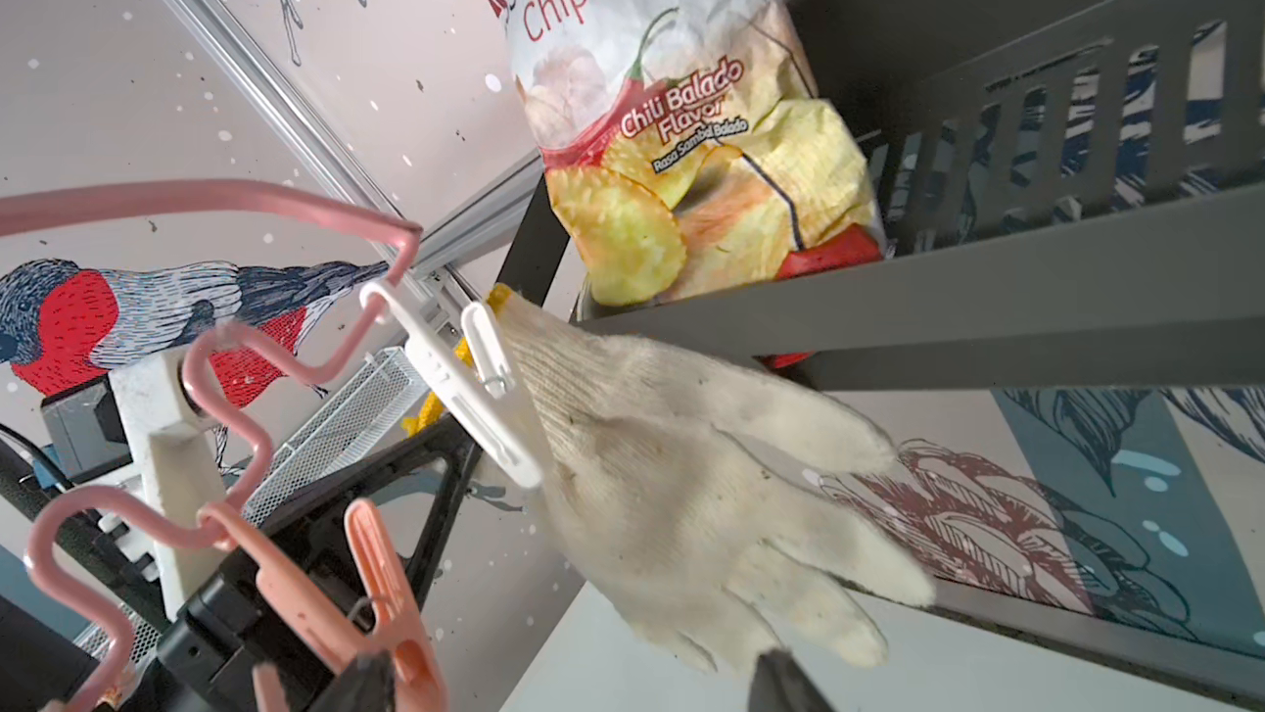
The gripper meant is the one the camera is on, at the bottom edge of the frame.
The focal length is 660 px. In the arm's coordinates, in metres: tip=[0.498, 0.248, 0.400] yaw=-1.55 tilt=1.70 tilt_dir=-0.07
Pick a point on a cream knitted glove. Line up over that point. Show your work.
Cream knitted glove: at (707, 544)
Where the gripper would land: below the picture
Error right in the picture ~ -0.003 m
Error up in the picture ~ 0.132 m
Picture right, in the arm's axes = (cos(yaw), sin(yaw)) = (cos(-1.55), sin(-1.55)) = (0.021, -1.000)
Picture up, in the arm's axes = (-sin(yaw), cos(yaw)) = (1.000, 0.021)
Move = error right * picture right + error up * picture up = -0.003 * (0.021, -1.000) + 0.132 * (1.000, 0.021) = (0.132, 0.006) m
Goal = tip + move = (0.498, 0.248) + (0.132, 0.006) = (0.630, 0.254) m
Length of the move = sqrt(0.132**2 + 0.006**2) = 0.132 m
Lined up before the move (within 0.02 m)? 0.132 >= 0.02, so no
